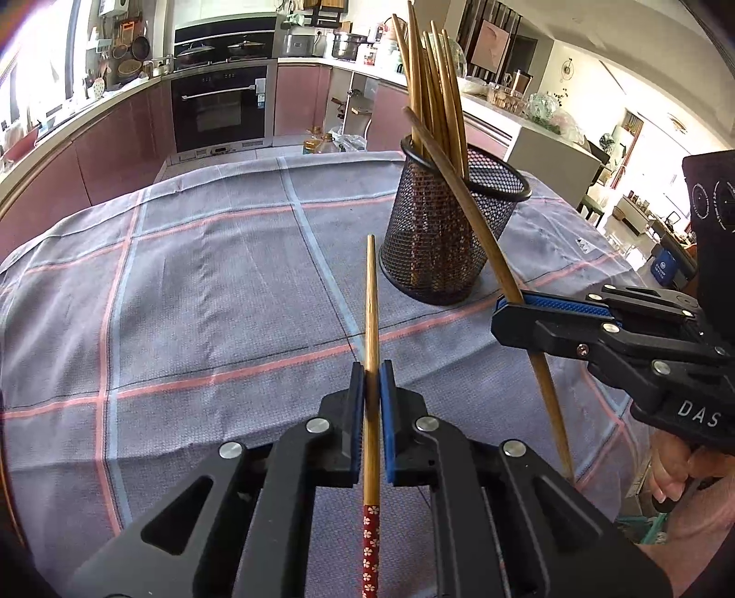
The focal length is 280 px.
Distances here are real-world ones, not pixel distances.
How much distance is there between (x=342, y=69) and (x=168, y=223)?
1829mm

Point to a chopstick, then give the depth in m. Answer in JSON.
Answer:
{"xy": [371, 322], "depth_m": 0.144}

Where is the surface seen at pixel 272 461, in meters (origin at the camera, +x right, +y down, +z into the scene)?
(-0.026, 0.043, 0.062)

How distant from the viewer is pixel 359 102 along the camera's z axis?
1.378 m

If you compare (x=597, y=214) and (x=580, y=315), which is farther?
(x=597, y=214)

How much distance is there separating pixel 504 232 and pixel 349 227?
0.175m

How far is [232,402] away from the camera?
0.430 feet

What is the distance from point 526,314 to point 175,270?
22.3 centimetres

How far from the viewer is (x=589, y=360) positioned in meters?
0.080

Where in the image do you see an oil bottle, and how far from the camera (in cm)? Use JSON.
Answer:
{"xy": [317, 142], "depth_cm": 158.0}

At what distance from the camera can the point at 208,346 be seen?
14.8 centimetres

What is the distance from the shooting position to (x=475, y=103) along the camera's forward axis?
620 millimetres

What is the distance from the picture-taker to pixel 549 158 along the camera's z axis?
633 millimetres

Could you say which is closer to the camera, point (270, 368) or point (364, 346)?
point (270, 368)

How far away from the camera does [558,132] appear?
0.786 meters

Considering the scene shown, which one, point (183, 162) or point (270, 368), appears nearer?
point (270, 368)

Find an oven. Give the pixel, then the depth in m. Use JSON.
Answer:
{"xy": [220, 106], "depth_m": 1.565}

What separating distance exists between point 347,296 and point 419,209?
0.075 meters

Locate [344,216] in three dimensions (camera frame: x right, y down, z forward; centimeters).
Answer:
(-2.3, -7.4, 25.4)

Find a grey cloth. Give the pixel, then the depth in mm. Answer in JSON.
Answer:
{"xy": [206, 285], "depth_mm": 175}

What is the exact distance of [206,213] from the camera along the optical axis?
221mm

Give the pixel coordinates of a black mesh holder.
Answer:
[453,229]
